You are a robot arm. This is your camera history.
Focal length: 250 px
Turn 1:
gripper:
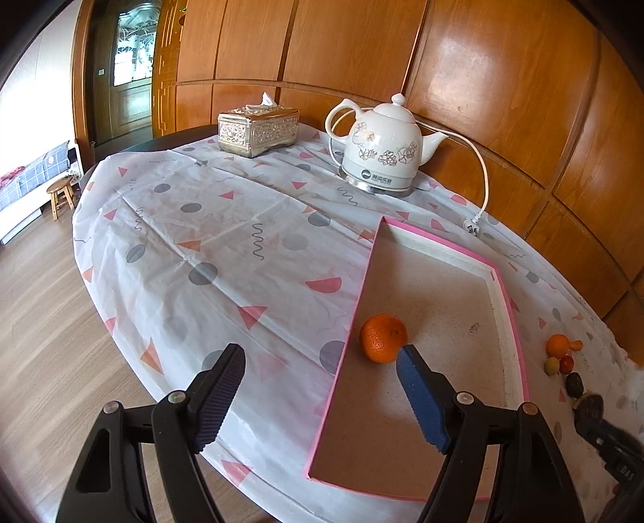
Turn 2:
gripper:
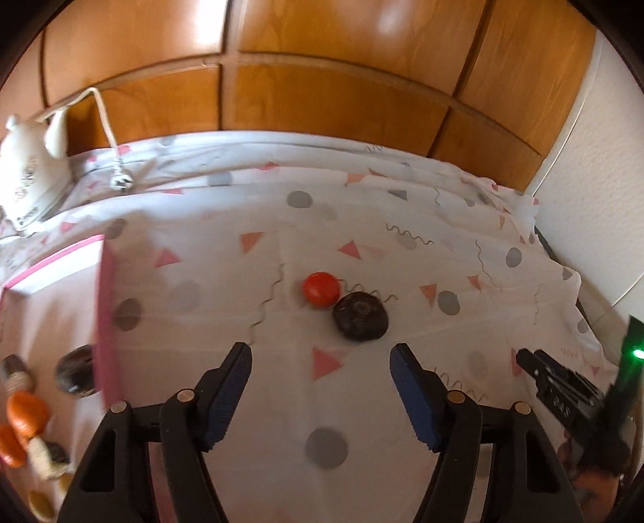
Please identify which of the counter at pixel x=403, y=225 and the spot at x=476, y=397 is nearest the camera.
spot at x=476, y=397
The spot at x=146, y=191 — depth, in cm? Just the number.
22.2
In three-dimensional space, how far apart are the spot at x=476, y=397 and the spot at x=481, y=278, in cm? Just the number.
16.2
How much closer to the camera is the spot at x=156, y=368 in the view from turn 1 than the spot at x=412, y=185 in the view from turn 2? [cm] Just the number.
13.9
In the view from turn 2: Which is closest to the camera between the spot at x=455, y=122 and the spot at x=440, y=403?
spot at x=440, y=403
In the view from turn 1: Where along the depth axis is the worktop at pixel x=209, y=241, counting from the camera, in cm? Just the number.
26.1
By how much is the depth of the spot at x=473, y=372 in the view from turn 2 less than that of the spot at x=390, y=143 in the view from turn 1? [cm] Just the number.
17.3
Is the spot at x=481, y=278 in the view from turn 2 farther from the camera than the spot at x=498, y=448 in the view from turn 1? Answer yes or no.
Yes.
